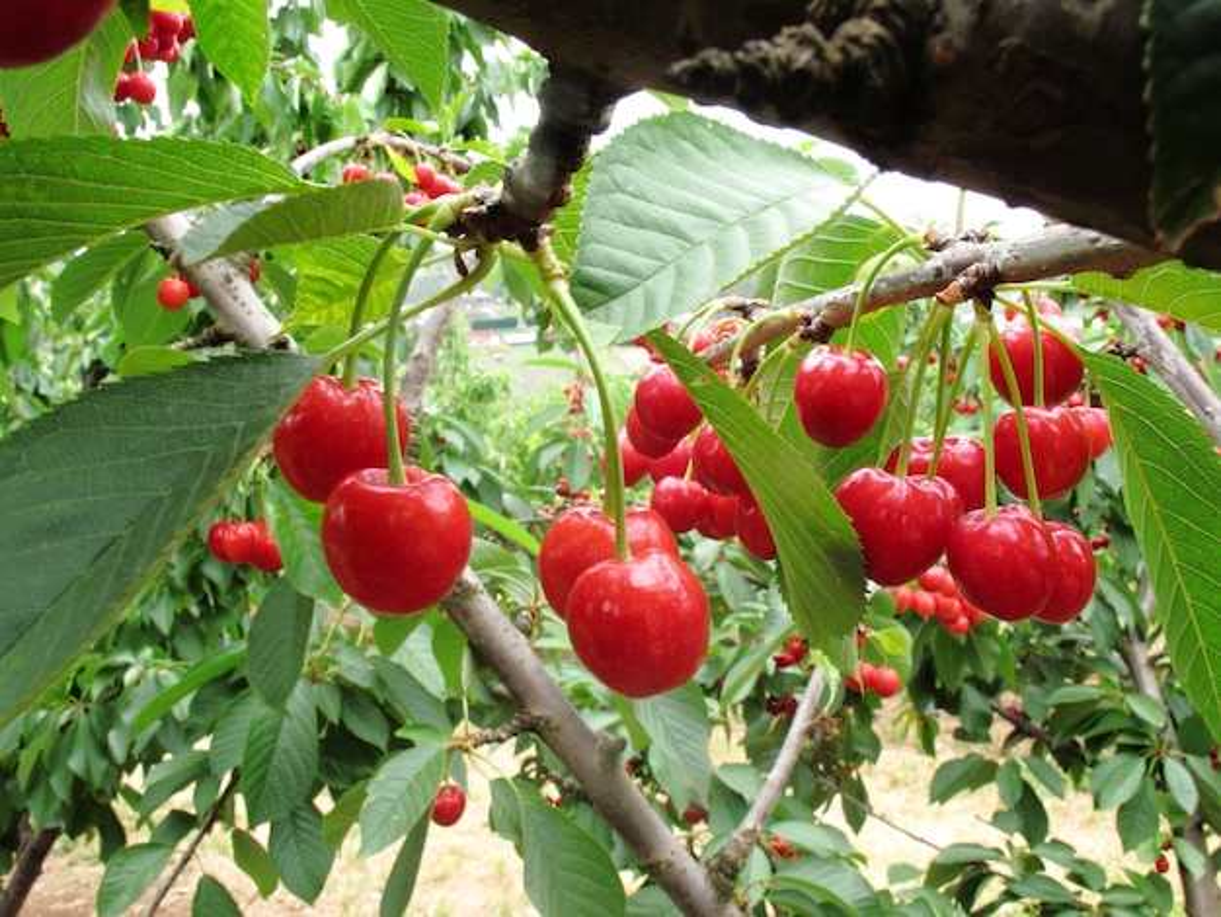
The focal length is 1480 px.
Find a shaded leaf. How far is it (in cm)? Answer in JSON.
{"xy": [691, 217], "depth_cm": 22.5}
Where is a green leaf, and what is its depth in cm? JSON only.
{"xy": [787, 510], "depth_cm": 25.1}
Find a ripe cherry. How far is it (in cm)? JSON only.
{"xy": [396, 539], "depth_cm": 24.5}
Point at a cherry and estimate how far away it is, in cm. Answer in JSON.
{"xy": [640, 623], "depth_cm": 24.6}
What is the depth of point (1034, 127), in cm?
15.2
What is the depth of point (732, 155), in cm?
24.4
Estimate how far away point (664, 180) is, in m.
0.228
